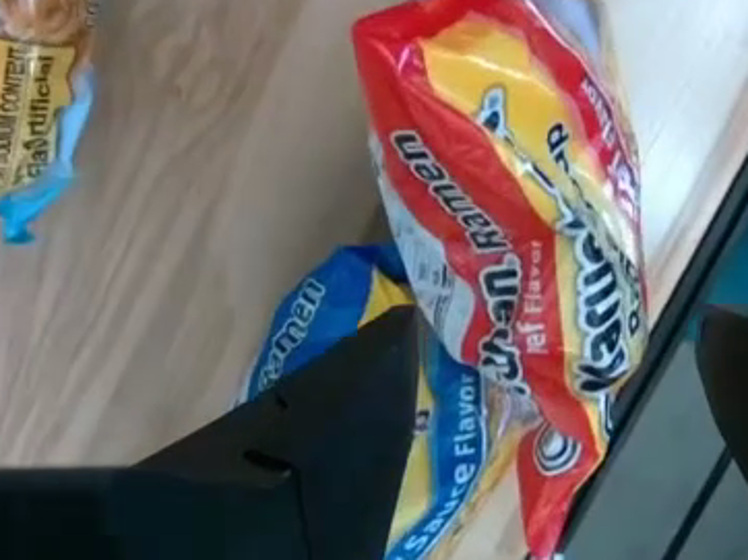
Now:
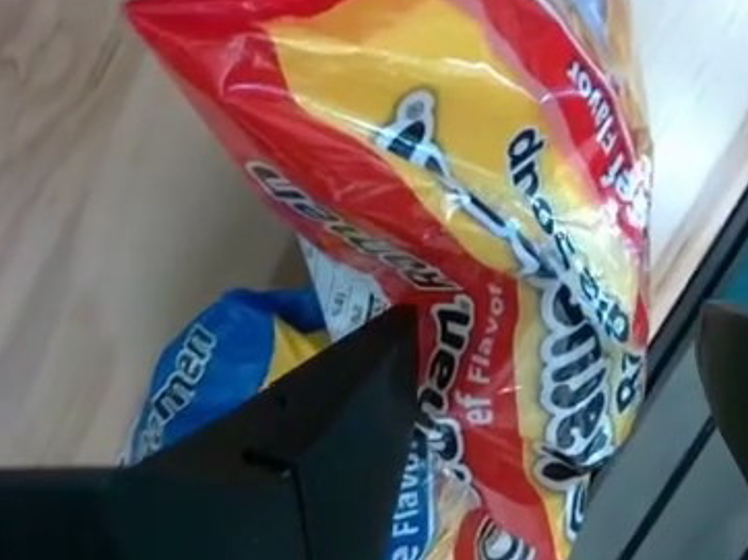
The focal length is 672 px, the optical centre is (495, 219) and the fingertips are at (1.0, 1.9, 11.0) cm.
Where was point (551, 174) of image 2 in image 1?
[575, 159]
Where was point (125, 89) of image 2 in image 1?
[254, 107]
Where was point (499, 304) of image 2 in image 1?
[538, 257]
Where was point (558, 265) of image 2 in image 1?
[586, 220]
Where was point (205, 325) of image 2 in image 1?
[317, 278]
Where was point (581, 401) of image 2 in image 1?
[606, 322]
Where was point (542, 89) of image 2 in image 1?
[566, 96]
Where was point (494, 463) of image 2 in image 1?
[546, 381]
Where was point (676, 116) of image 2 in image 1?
[666, 126]
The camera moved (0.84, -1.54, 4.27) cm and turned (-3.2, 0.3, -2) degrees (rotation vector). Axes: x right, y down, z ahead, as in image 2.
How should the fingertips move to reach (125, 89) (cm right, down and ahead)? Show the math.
Same point in image 1: (254, 107)
Lens distortion: small
With the camera's turn undone = (254, 107) rotated by (3.2, -0.3, 2) degrees = (252, 59)
Parallax in x = 252 - 125 = 127 px
Pixels from centre = 252 - 495 = -243 px
Depth = (focal length * move right - pixels from centre * move ahead) / parallax = (672 * 0.84 - (-243) * 4.27) / 127 = (564.48 - (-1037.61)) / 127 = 1602.09 / 127 = 12.6 cm
Right of the camera = (x - centre x) * depth / focal length = (125 - 495) * 12.6 / 672 = -6.9 cm
Down from the camera = (y - centre y) * depth / focal length = (89 - 219) * 12.6 / 672 = -2.4 cm
From the fingertips = (right, down, depth) - fingertips = (-6.9, -2.4, 12.6) - (1.0, 1.9, 11.0) = (-7.9, -4.3, 1.6) cm
Between the fingers? no
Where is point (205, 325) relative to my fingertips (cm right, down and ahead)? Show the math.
Same point in image 1: (317, 278)
Lens distortion: small
With the camera's turn undone = (317, 278) rotated by (3.2, -0.3, 2) degrees = (312, 234)
Parallax in x = 312 - 205 = 107 px
Pixels from centre = 312 - 495 = -183 px
Depth = (focal length * move right - pixels from centre * move ahead) / parallax = (672 * 0.84 - (-183) * 4.27) / 107 = (564.48 - (-781.41)) / 107 = 1345.89 / 107 = 12.6 cm
Right of the camera = (x - centre x) * depth / focal length = (205 - 495) * 12.6 / 672 = -5.4 cm
Down from the camera = (y - centre y) * depth / focal length = (325 - 219) * 12.6 / 672 = 2.0 cm
From the fingertips = (right, down, depth) - fingertips = (-5.4, 2.0, 12.6) - (1.0, 1.9, 11.0) = (-6.4, 0.1, 1.6) cm
Between the fingers? no
